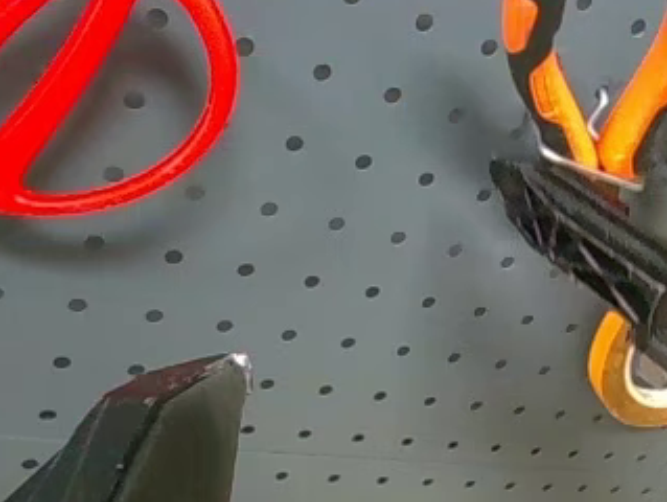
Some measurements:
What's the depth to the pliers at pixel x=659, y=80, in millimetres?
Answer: The pliers at pixel x=659, y=80 sits about 233 millimetres away.
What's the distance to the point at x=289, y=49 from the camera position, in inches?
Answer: 9.8 inches, roughly.
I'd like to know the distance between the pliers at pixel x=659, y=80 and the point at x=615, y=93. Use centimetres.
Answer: Looks like 4.7 centimetres.
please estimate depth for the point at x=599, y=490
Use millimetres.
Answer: 411 millimetres.
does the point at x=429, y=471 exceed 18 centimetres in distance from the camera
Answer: yes
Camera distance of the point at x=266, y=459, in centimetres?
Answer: The point at x=266, y=459 sits about 34.1 centimetres away.
